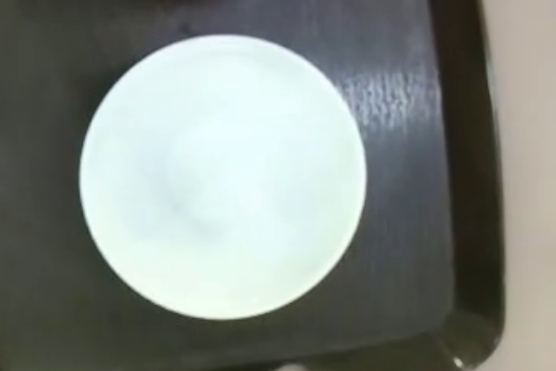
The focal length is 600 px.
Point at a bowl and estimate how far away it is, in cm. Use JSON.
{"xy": [222, 162], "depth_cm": 27.0}
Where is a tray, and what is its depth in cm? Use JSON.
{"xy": [4, 34], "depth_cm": 26.8}
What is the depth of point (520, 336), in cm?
30.8
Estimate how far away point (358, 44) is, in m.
0.272
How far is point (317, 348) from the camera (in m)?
0.306
